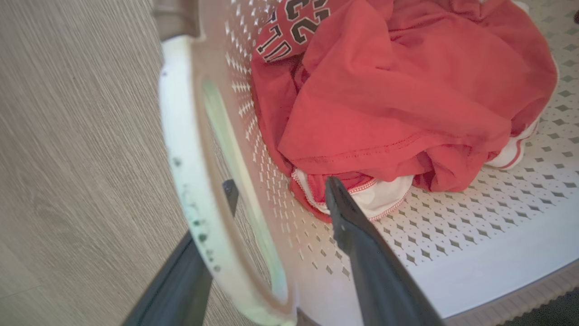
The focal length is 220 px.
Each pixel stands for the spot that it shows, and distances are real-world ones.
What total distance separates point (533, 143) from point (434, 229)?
133mm

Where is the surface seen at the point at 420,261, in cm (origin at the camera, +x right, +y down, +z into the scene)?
(9.4, 7.6, 15.3)

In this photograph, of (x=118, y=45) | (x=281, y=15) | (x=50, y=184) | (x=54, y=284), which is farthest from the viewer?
(x=54, y=284)

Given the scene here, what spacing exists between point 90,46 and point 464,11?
302 millimetres

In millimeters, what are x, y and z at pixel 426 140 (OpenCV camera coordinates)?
(96, -11, 152)

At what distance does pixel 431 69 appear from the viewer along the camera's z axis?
0.144 metres

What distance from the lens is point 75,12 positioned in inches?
6.77

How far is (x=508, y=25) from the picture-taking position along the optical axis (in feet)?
0.517

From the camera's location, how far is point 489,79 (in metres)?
0.160

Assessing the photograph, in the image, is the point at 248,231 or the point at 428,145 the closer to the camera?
the point at 428,145

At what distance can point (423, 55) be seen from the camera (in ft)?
0.474

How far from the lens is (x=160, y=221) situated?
234 mm

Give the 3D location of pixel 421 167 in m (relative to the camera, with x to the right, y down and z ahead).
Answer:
(0.108, 0.010, 0.177)

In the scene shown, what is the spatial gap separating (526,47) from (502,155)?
88 mm

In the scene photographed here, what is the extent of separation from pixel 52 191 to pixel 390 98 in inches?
12.42

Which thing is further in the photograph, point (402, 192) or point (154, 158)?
point (154, 158)

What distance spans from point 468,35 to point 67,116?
338 millimetres

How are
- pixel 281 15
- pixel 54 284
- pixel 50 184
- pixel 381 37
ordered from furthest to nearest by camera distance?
pixel 54 284 > pixel 50 184 > pixel 281 15 > pixel 381 37

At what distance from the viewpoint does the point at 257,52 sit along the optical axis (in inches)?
6.13

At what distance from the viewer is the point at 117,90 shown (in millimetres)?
192

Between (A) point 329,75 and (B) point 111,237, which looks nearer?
(A) point 329,75

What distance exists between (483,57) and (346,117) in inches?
4.50

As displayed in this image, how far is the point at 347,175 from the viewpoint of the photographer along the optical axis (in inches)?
6.69
